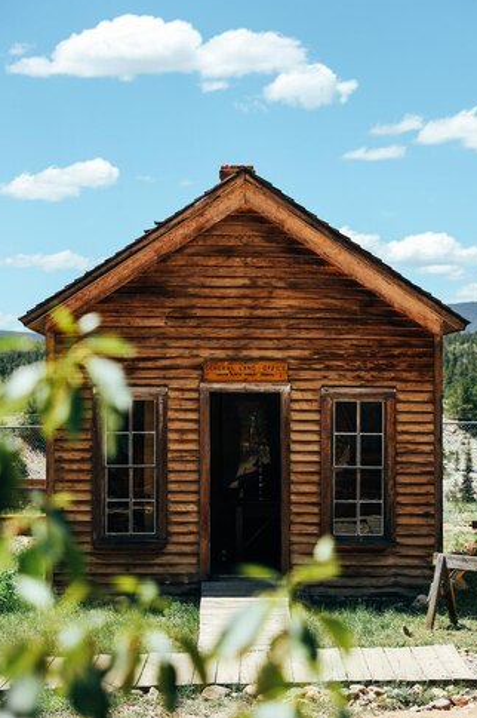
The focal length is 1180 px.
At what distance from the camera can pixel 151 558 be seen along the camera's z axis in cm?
1528

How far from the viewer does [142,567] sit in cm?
1526

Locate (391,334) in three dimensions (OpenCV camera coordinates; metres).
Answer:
(1.99, -0.32, 15.26)

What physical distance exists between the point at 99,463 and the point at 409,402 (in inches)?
162

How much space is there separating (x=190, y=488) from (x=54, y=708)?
5141 millimetres

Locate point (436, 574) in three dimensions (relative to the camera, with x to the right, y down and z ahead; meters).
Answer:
(2.30, 2.50, 13.59)

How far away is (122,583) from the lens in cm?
158

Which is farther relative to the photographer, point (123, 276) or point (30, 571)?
point (123, 276)

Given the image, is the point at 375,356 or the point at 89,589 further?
the point at 375,356

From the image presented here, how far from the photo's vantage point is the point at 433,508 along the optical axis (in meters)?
15.4

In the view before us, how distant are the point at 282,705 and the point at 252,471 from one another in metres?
19.5

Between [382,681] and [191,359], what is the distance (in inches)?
219

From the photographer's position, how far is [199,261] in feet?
50.0

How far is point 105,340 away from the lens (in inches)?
55.1

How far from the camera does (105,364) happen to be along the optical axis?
4.46 ft

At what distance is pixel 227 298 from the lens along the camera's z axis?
1524cm

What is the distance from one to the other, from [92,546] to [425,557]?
4.36m

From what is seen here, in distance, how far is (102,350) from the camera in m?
1.56

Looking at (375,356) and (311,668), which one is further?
(375,356)

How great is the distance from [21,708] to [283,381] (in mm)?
13828

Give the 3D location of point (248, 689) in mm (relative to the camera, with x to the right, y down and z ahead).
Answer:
(90, 3077, 10890)
